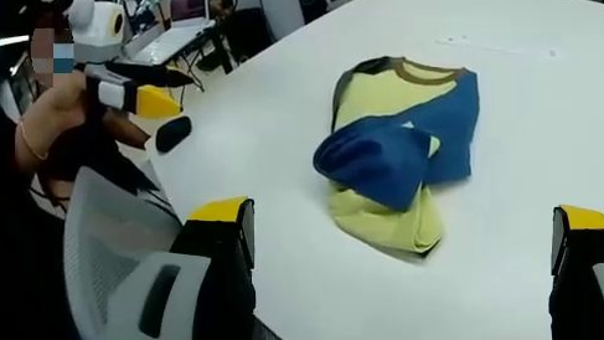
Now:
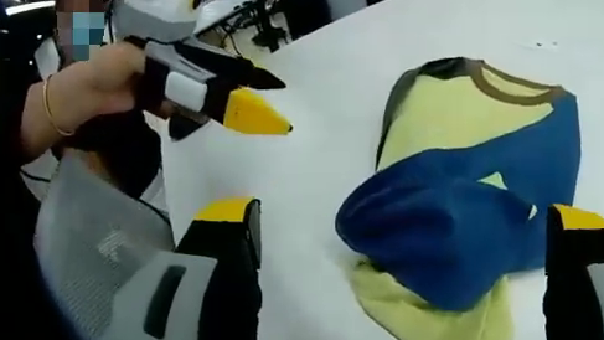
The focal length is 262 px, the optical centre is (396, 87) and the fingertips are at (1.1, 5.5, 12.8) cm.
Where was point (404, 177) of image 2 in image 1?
[352, 132]
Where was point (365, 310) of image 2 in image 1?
[339, 227]
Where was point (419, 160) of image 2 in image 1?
[361, 123]
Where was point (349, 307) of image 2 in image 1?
[327, 227]
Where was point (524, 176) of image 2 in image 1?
[434, 126]
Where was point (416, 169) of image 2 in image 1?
[359, 127]
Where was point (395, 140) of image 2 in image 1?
[342, 116]
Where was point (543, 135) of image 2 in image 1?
[450, 101]
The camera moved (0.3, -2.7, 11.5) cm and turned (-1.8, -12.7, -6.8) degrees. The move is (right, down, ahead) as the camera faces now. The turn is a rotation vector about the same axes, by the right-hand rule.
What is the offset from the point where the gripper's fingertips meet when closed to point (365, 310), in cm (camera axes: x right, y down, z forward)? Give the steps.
Same point in image 1: (339, 227)
Lens distortion: too large to triangulate
Estimated depth ≈ 13.6 cm
Right of the camera ≈ -2.3 cm
Down from the camera ≈ 16.1 cm
From the fingertips = (right, down, depth) - fingertips = (-2.3, 16.1, 13.6) - (1.1, 5.5, 12.8) = (-3.4, 10.6, 0.8) cm
Between the fingers? no
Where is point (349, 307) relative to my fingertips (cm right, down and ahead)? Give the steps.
Same point in image 1: (327, 227)
Lens distortion: too large to triangulate
Estimated depth ≈ 13.8 cm
Right of the camera ≈ -3.5 cm
Down from the camera ≈ 16.0 cm
From the fingertips = (right, down, depth) - fingertips = (-3.5, 16.0, 13.8) - (1.1, 5.5, 12.8) = (-4.6, 10.5, 1.0) cm
Between the fingers? no
